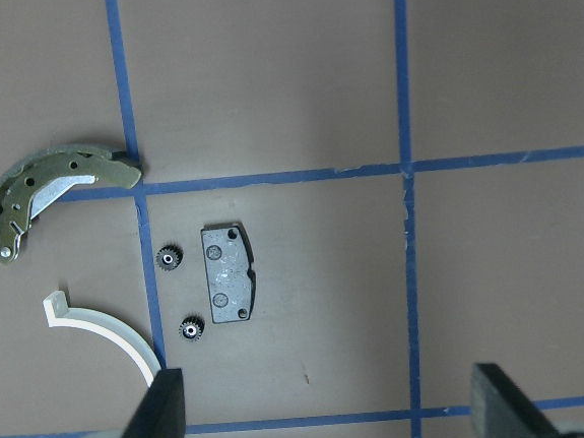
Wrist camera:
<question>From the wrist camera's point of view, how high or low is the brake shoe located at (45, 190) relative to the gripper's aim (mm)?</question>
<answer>up by 43</answer>
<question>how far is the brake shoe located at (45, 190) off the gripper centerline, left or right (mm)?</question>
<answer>left by 224</answer>
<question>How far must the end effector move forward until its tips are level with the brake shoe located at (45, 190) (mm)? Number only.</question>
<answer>252</answer>
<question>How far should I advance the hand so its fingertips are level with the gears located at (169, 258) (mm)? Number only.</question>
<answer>264</answer>
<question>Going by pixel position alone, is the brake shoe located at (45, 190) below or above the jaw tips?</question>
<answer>above</answer>
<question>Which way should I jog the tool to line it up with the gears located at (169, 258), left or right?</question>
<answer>left</answer>
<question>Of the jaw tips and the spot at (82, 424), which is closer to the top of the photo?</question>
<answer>the jaw tips</answer>
